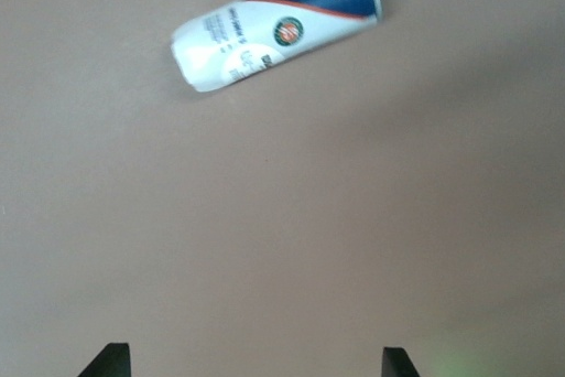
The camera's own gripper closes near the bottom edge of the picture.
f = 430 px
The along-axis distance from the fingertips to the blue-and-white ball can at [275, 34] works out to 27.9 centimeters.
